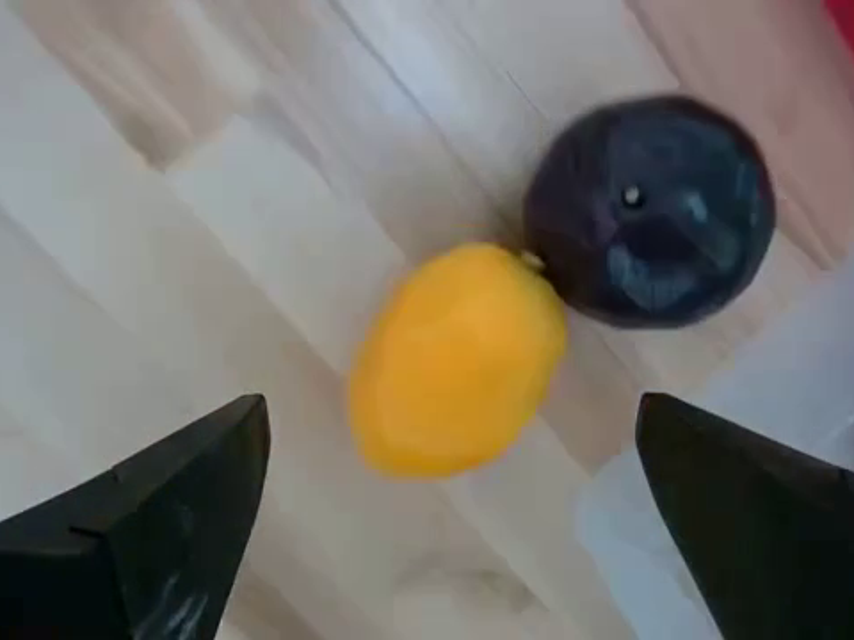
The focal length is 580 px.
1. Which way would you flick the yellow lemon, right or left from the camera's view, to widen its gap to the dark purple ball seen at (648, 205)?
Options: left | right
left
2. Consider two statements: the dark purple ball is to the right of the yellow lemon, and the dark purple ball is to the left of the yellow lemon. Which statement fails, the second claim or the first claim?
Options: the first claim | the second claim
the second claim
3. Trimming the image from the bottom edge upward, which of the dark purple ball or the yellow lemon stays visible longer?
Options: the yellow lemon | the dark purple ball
the dark purple ball
